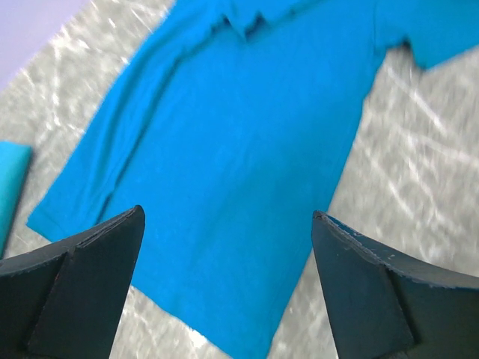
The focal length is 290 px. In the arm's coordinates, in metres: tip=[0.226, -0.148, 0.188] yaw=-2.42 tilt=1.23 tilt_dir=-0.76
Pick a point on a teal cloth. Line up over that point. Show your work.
Teal cloth: pixel (13, 155)
Where the gripper would land: (273, 251)
Offset right in the image ≈ -0.365 m
Offset up in the image ≈ 0.135 m
Image right, in the arm's axes = (cos(yaw), sin(yaw)) = (cos(-2.42), sin(-2.42)) = (-0.751, -0.661)
Image up, in the arm's axes = (-sin(yaw), cos(yaw)) = (0.661, -0.751)
Move = offset right · image right + offset up · image up = -0.365 · (-0.751, -0.661) + 0.135 · (0.661, -0.751) = (0.363, 0.140) m
Goal = tip + move = (0.226, -0.148) + (0.363, 0.140) = (0.589, -0.008) m
Length of the move = √(0.363² + 0.140²) = 0.389 m
Lined up before the move (within 0.02 m)? 0.389 ≥ 0.02, so no
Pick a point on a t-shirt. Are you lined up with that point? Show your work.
T-shirt: pixel (223, 131)
Where the gripper would land: (273, 251)
Offset right in the image ≈ -0.059 m
Offset up in the image ≈ 0.149 m
Image right, in the arm's axes = (cos(yaw), sin(yaw)) = (cos(-2.42), sin(-2.42)) = (-0.751, -0.661)
Image up, in the arm's axes = (-sin(yaw), cos(yaw)) = (0.661, -0.751)
Move = offset right · image right + offset up · image up = -0.059 · (-0.751, -0.661) + 0.149 · (0.661, -0.751) = (0.143, -0.073) m
Goal = tip + move = (0.226, -0.148) + (0.143, -0.073) = (0.369, -0.221) m
Length of the move = √(0.143² + (-0.073)²) = 0.161 m
Lined up (within 0.02 m)? 0.161 ≥ 0.02, so no
